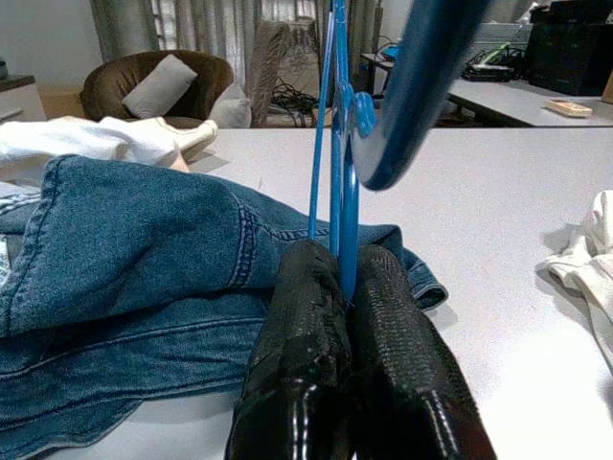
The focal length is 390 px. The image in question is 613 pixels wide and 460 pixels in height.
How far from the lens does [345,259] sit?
0.255ft

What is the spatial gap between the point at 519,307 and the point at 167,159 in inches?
11.59

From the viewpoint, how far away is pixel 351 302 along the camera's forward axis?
7.5 centimetres

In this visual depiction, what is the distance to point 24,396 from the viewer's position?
0.616 ft

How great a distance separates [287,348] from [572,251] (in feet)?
1.08

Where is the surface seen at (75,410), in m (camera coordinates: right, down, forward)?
(-0.121, 0.094, 0.200)

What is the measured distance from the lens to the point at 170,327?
8.24 inches

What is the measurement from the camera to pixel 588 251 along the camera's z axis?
31.1 cm

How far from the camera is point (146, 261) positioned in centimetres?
19.5

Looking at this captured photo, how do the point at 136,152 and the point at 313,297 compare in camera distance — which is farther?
the point at 136,152

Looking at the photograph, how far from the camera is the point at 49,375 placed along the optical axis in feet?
0.64

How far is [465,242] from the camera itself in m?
0.36

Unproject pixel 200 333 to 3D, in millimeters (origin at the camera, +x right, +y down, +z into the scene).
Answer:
(-60, 57, 213)

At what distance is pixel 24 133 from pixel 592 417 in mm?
379

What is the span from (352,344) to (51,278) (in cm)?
16.4

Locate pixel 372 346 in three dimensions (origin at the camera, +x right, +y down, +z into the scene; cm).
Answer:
(1.0, 1.9, 6.2)

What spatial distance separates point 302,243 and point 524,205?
424 millimetres

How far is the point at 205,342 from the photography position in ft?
0.70

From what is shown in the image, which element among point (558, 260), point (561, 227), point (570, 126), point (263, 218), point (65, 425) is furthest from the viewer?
point (570, 126)

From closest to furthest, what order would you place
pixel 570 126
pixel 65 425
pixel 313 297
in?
pixel 313 297 < pixel 65 425 < pixel 570 126

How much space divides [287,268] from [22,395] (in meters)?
0.19

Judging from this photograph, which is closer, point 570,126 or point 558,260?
point 558,260

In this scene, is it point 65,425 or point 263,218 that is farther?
point 263,218
